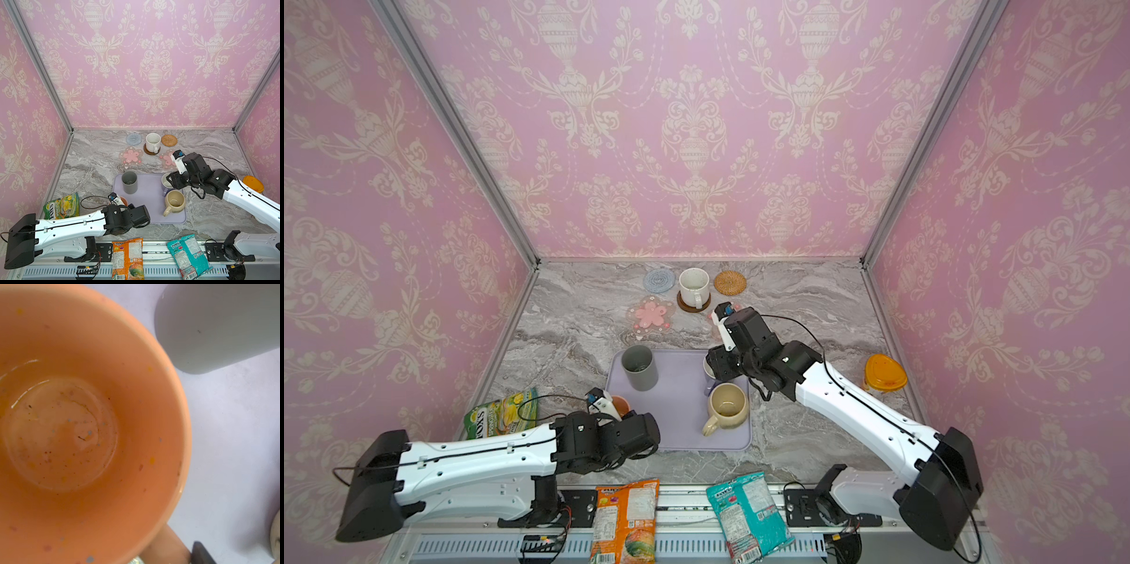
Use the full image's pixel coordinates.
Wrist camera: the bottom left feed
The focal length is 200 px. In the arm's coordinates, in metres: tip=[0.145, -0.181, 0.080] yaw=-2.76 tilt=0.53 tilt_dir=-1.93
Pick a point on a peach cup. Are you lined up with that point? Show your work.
Peach cup: at (21, 435)
Where the gripper would land: (144, 554)
Gap right in the image ≈ -0.060 m
Gap up in the image ≈ 0.051 m
Image right, in the arm's axes = (cos(yaw), sin(yaw)) = (cos(-2.76), sin(-2.76)) = (-0.928, -0.372)
Image up, in the arm's axes = (-sin(yaw), cos(yaw)) = (0.372, -0.928)
Move = gap right × image right + gap up × image up = -0.060 × (-0.928, -0.372) + 0.051 × (0.372, -0.928) = (0.075, -0.025) m
Goal = tip + move = (0.145, -0.181) + (0.075, -0.025) = (0.220, -0.206) m
Length of the move = √(0.075² + (-0.025)²) = 0.079 m
Lined up (within 0.02 m)? 0.079 ≥ 0.02, so no
